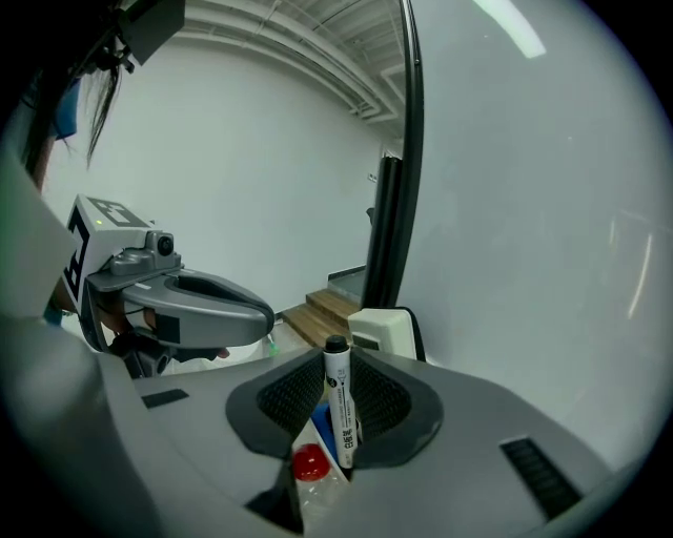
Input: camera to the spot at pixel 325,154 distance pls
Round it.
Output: Looks like 1.50 m.
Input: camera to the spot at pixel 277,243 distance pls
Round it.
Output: Looks like 1.44 m.
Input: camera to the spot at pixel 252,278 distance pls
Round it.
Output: Looks like 1.35 m.
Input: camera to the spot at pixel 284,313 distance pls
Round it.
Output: Looks like 1.61 m.
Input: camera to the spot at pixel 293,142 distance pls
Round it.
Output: Looks like 1.22 m.
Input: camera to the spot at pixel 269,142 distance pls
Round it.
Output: Looks like 1.08 m.
